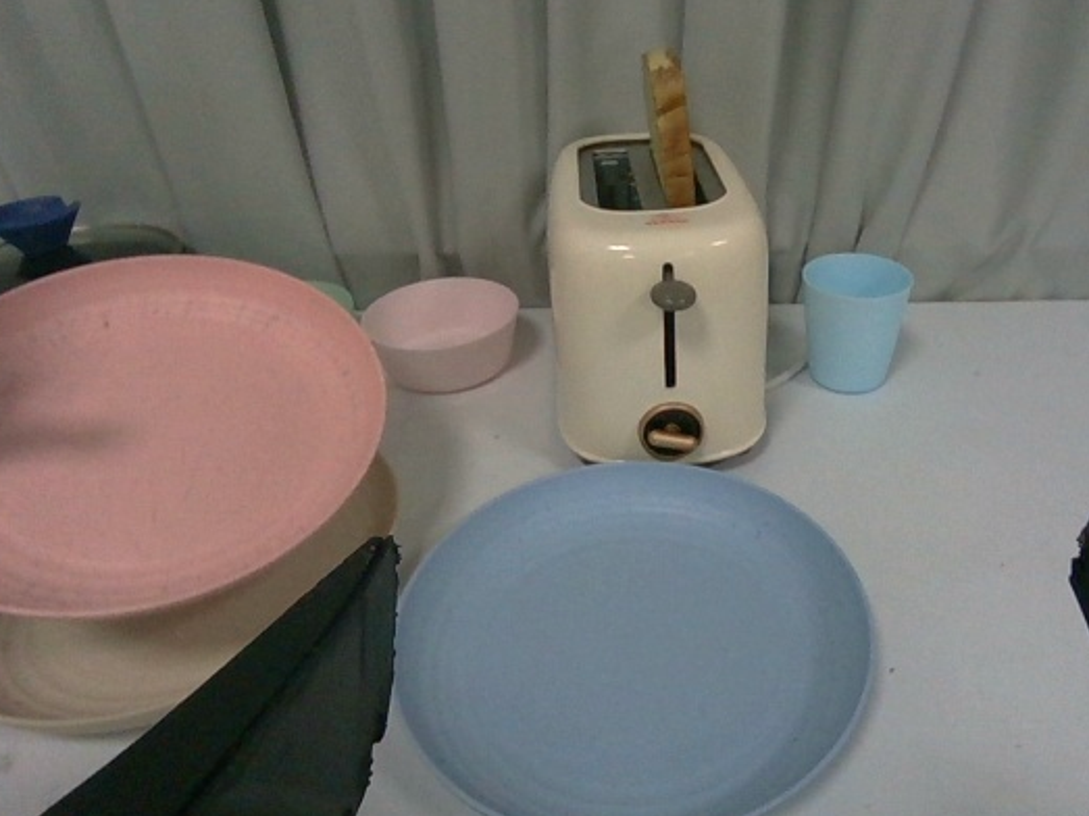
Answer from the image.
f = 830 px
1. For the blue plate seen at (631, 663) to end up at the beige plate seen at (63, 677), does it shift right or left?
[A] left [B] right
A
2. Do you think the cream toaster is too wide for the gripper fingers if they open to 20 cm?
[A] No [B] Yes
A
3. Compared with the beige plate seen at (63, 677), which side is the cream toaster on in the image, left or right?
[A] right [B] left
A
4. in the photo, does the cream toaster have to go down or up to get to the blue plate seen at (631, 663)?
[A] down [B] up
A
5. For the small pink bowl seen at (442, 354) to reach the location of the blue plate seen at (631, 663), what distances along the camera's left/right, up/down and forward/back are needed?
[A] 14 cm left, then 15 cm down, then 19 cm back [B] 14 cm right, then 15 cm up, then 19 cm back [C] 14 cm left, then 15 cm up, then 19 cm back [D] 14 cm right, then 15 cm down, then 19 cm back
D
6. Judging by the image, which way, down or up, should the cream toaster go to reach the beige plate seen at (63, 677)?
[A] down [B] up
A
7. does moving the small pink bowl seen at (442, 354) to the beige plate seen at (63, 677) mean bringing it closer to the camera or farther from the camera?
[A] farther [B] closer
B
